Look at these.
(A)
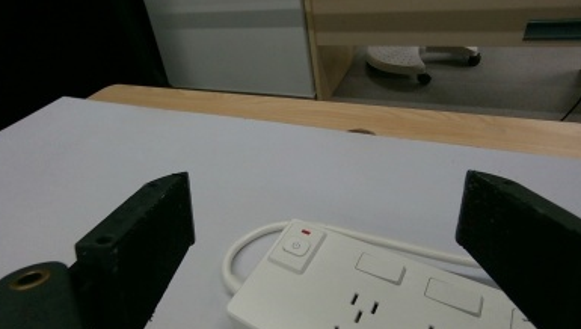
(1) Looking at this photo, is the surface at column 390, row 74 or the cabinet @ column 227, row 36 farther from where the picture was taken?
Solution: the surface at column 390, row 74
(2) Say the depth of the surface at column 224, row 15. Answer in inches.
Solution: 57.4 in
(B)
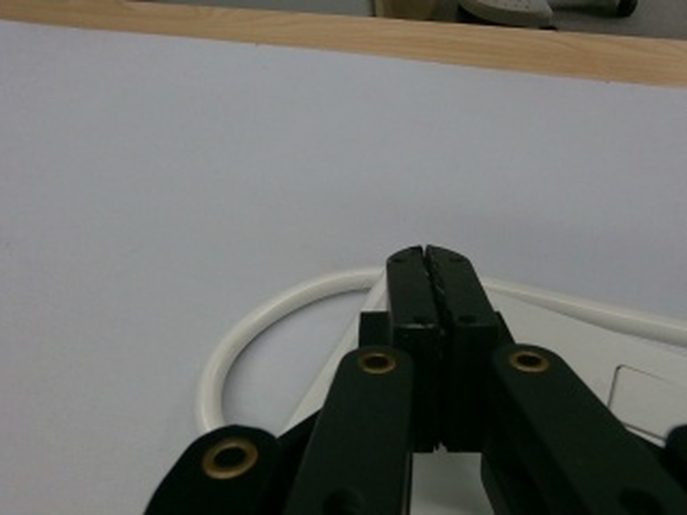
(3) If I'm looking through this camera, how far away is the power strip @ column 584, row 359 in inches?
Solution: 4.0 in
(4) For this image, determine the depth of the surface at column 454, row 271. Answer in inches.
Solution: 3.6 in
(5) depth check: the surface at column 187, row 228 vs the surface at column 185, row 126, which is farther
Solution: the surface at column 185, row 126
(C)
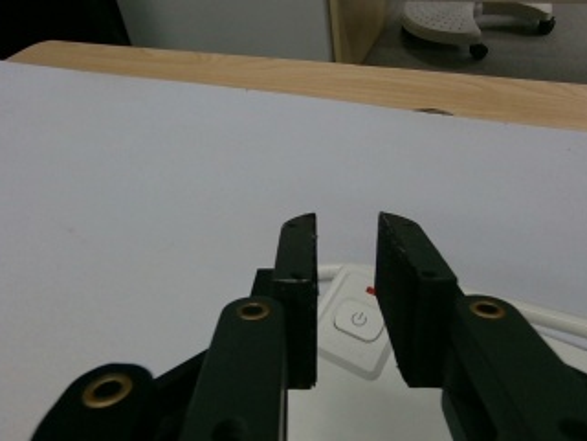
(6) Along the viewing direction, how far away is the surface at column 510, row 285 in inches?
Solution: 6.9 in
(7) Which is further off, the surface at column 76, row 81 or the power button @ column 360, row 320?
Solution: the surface at column 76, row 81
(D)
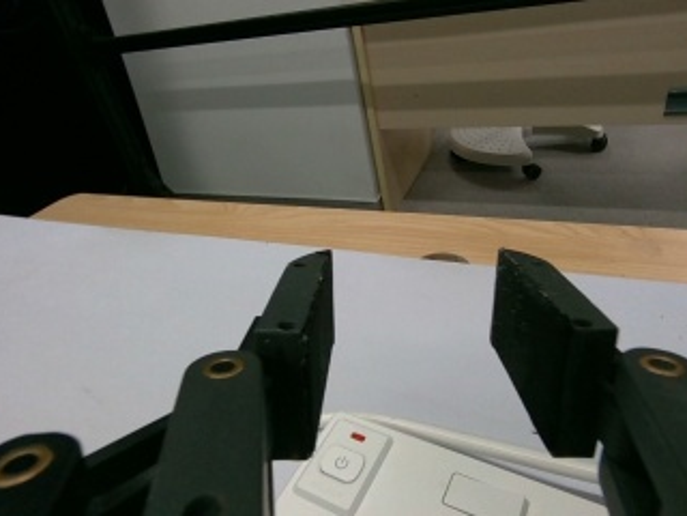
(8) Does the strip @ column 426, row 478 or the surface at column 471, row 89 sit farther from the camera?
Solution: the surface at column 471, row 89
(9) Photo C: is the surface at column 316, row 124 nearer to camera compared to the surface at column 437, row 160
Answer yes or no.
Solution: no
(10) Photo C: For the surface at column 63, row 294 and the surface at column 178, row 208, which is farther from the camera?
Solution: the surface at column 178, row 208
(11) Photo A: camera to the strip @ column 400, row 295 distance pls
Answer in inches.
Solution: 7.7 in
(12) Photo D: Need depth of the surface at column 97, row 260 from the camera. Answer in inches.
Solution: 17.5 in
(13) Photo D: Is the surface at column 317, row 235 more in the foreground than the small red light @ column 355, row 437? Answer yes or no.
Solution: no
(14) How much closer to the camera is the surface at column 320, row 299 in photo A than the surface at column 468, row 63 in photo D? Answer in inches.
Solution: 41.7 in
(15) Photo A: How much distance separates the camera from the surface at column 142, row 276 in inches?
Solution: 2.8 in
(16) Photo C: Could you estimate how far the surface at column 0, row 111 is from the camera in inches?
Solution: 15.0 in
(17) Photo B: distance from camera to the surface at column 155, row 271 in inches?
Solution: 6.9 in
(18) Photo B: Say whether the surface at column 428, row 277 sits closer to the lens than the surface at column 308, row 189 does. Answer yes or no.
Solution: yes
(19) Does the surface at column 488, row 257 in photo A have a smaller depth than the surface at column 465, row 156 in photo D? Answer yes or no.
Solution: yes
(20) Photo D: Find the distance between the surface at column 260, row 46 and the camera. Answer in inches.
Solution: 54.4 in
